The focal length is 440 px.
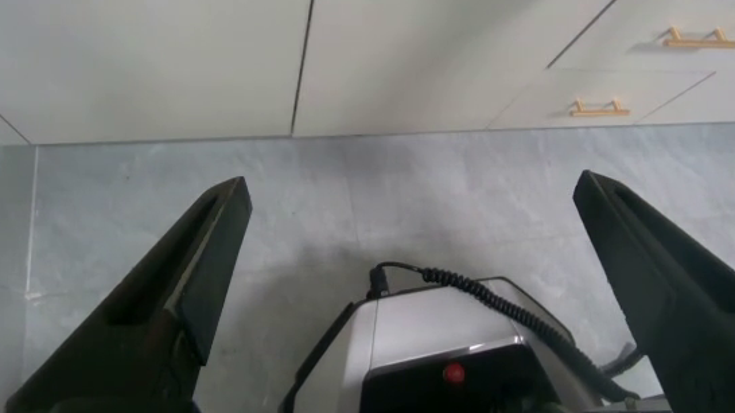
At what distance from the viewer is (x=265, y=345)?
0.781 metres

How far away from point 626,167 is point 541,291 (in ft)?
1.499

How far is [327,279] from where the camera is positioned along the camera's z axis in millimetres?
846

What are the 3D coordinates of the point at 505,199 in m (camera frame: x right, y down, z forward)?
(0.319, -0.015, 1.007)

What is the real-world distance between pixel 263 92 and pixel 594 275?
0.839 metres

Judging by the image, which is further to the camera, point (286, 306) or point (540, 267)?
point (540, 267)

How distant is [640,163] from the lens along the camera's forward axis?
3.787 feet

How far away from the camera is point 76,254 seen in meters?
0.749

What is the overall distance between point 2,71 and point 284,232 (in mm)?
474

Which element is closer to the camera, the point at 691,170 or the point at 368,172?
the point at 368,172

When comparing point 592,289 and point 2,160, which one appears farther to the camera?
point 592,289

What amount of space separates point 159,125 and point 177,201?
0.575 feet

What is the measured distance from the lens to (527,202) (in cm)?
102.1

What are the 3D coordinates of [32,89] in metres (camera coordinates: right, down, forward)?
(-0.418, -0.147, 0.557)

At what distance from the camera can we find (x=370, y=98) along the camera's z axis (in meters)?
0.728

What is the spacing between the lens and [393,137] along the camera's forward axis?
983mm

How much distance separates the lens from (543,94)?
2.675 ft

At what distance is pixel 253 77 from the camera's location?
0.617m

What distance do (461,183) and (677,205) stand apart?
2.112 feet

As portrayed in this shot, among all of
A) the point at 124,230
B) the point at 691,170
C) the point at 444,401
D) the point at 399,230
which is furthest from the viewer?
the point at 691,170

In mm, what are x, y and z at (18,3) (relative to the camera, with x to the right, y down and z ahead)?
(-341, -199, 436)

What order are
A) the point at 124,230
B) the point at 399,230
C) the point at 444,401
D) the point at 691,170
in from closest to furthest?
the point at 444,401 → the point at 124,230 → the point at 399,230 → the point at 691,170

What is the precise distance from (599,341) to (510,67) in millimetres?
646
